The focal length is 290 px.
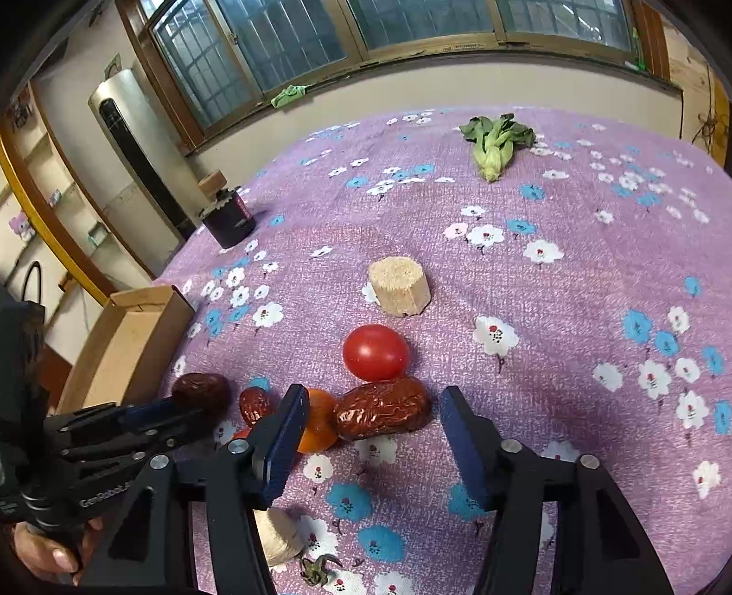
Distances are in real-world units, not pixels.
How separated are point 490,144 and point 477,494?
0.301 metres

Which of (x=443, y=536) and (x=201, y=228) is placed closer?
(x=443, y=536)

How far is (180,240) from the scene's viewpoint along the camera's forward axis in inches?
65.32

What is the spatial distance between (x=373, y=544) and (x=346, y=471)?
0.129 ft

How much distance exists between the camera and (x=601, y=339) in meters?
0.112

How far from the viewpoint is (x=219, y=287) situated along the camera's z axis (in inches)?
10.63

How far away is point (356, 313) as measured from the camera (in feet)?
0.593

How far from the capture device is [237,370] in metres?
0.185

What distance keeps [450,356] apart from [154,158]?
1.950 metres

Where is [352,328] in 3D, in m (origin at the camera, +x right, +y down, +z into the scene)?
(-0.009, 0.019, 0.174)

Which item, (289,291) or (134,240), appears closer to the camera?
(289,291)

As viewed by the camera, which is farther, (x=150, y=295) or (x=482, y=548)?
(x=150, y=295)

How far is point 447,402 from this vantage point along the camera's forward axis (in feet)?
0.342

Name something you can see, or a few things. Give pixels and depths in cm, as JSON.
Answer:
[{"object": "wrinkled brown-red date", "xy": [383, 414], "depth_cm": 11.1}, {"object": "small orange mandarin", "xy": [320, 427], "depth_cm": 11.7}]

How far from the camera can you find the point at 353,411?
11.4cm

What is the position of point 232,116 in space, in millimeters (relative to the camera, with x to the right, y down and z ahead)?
(-846, -1157, 1394)

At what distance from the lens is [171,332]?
22.5 centimetres

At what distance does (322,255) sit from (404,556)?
0.708ft
